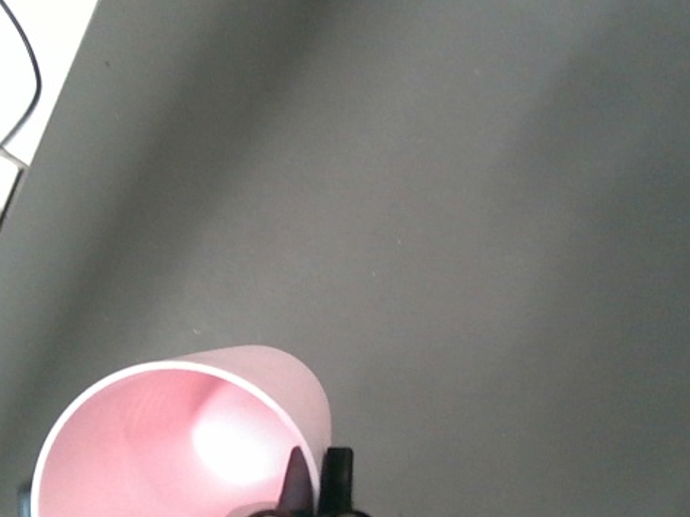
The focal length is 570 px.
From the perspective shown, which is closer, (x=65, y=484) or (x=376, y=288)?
(x=65, y=484)

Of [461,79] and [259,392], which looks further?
[461,79]

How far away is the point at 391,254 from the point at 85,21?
14.97 inches

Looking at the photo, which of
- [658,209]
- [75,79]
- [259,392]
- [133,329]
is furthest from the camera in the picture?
[133,329]

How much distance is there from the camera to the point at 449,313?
57.3 cm

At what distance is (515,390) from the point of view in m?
0.580

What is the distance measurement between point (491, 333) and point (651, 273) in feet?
0.525

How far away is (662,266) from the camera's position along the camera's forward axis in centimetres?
53.3

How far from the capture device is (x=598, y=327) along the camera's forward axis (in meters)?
0.554

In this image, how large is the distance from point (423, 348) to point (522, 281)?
12.1 centimetres

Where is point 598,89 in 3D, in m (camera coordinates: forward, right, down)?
(0.509, 0.226, -0.150)

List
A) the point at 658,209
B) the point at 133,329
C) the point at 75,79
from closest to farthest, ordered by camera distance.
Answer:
the point at 658,209 → the point at 75,79 → the point at 133,329

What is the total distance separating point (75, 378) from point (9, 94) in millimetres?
320

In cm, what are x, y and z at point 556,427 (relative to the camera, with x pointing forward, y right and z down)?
(58.2, 22.2, 17.8)

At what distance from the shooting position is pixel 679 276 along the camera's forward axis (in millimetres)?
533

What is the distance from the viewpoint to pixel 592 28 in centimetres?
49.9

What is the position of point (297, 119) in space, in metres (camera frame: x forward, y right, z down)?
(0.554, -0.046, -0.134)

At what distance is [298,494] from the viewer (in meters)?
0.134

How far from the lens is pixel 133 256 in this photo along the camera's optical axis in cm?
61.0

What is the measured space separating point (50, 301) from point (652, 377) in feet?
2.133

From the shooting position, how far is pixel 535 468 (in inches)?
23.40

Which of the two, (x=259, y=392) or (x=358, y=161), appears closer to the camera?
(x=259, y=392)

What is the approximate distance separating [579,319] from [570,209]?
4.33 inches
